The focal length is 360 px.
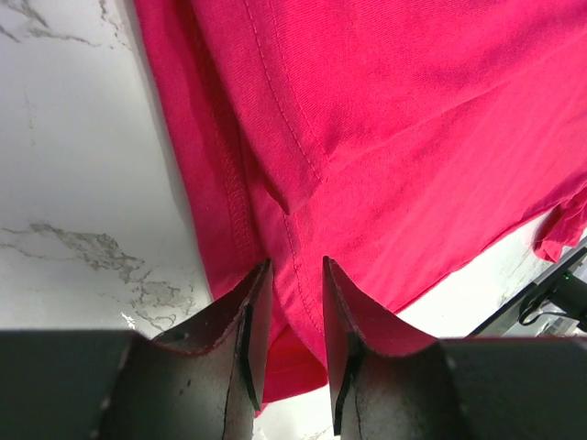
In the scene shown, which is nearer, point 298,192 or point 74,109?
point 74,109

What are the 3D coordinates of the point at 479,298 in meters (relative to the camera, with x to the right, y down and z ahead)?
(0.212, 0.091, 0.420)

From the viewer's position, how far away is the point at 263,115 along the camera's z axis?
0.102 meters

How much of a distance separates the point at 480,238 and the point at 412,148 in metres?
0.160

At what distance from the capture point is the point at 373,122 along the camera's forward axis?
13.4cm

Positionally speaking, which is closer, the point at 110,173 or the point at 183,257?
the point at 110,173

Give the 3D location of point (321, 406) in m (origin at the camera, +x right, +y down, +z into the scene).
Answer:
(0.020, 0.161, 0.310)

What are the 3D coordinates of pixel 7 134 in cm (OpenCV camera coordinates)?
(-6.5, -1.9, 7.9)

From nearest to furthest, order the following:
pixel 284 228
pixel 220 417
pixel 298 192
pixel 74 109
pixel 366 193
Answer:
pixel 220 417
pixel 74 109
pixel 298 192
pixel 284 228
pixel 366 193

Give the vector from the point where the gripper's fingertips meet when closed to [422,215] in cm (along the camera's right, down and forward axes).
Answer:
(7.4, -2.2, 6.0)

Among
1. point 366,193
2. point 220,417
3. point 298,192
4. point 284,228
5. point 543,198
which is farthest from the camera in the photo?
point 543,198

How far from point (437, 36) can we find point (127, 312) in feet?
0.499

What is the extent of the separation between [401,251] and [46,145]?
0.609 ft

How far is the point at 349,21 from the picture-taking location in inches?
4.31

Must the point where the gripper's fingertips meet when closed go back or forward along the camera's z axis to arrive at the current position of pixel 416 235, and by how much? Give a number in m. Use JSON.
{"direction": "forward", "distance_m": 0.070}

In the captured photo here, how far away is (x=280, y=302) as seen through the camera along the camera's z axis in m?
0.167

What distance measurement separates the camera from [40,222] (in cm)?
9.4

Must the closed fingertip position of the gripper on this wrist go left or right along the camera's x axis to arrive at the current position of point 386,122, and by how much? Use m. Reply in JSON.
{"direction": "right", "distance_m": 0.035}

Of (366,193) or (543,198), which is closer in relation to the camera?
(366,193)

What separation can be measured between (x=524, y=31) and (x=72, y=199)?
0.191m

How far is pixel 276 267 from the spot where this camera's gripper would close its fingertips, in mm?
9

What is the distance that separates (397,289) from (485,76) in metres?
0.140

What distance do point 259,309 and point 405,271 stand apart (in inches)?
6.17

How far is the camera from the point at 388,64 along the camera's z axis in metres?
0.126

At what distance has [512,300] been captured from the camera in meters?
0.568

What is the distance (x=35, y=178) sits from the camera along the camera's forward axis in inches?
3.44

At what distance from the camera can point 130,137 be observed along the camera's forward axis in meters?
0.095
